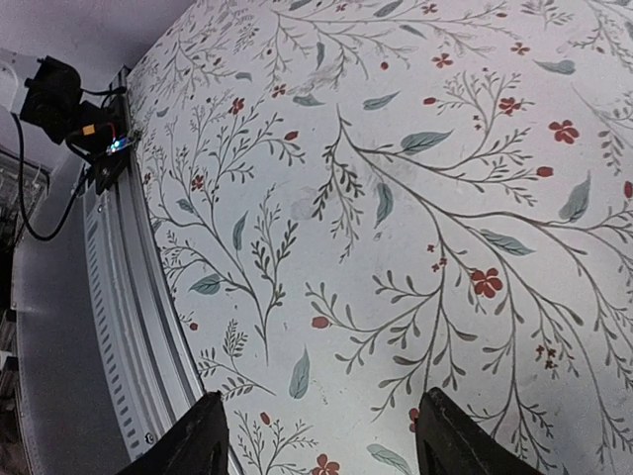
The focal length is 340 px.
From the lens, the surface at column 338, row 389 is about 17 centimeters away.
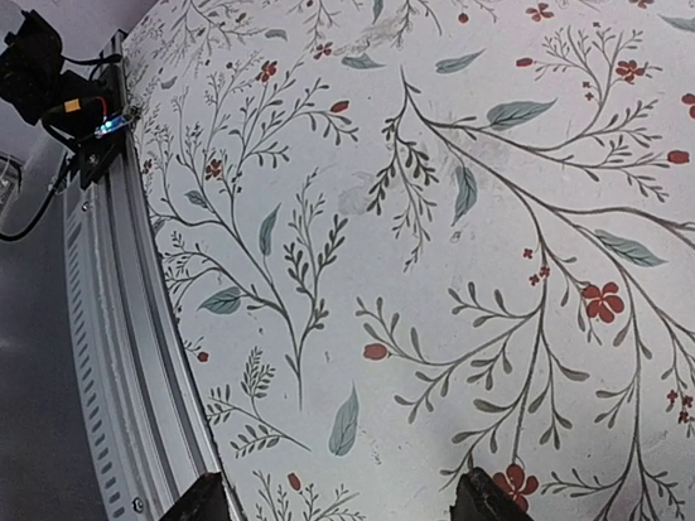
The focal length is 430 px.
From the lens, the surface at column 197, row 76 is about 32 centimeters away.
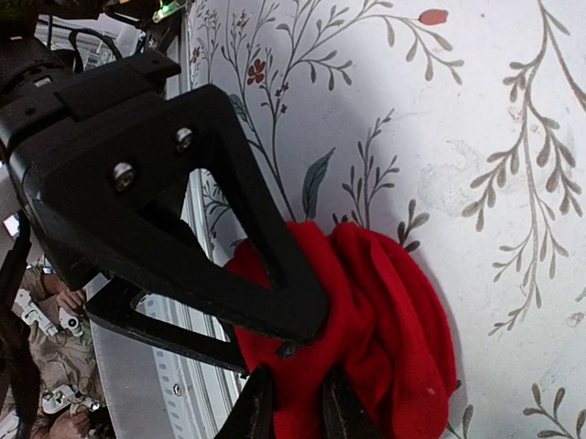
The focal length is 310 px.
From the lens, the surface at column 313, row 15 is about 13 centimeters away.
